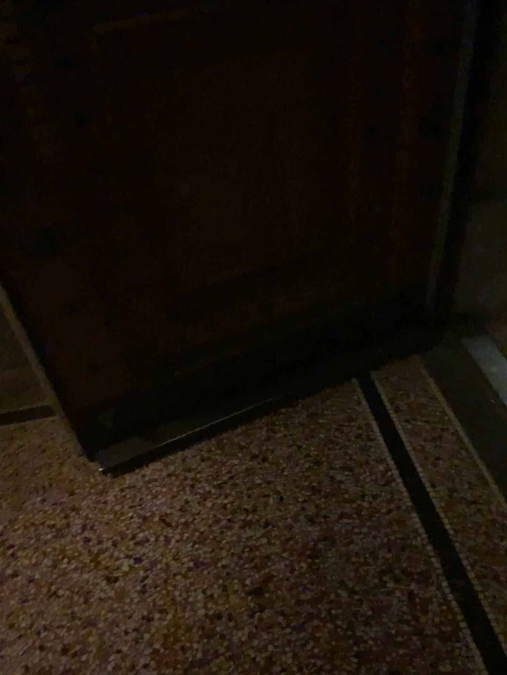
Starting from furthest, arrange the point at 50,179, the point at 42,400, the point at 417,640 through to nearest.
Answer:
the point at 42,400 > the point at 417,640 > the point at 50,179

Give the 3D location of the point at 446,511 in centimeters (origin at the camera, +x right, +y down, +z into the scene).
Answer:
(51, 48, 149)

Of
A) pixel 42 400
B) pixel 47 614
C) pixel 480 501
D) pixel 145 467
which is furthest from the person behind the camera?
pixel 42 400

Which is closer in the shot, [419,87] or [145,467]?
[419,87]

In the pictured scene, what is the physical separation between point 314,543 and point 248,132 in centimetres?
104

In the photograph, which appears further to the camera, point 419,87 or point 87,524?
point 87,524

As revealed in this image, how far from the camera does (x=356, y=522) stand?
1.49m

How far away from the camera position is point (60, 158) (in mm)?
1118

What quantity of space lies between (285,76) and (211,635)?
1.30 metres

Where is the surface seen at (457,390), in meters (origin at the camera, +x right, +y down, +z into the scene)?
(0.66, 0.19, 1.80)

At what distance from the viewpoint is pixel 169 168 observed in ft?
4.18

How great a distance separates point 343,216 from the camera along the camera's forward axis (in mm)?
1585

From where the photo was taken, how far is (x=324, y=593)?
1.35 meters

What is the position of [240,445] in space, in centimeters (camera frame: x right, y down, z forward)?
(-4, 35, 173)

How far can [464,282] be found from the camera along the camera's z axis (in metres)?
2.03

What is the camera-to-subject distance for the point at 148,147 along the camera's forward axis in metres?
1.22

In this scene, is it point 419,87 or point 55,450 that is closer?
point 419,87

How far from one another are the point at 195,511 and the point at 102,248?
0.77 meters

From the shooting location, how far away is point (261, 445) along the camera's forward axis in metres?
1.72

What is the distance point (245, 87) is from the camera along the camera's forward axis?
1249mm

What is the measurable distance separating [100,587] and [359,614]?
64cm

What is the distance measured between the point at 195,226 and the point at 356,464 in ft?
2.70

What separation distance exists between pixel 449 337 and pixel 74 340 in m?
1.29
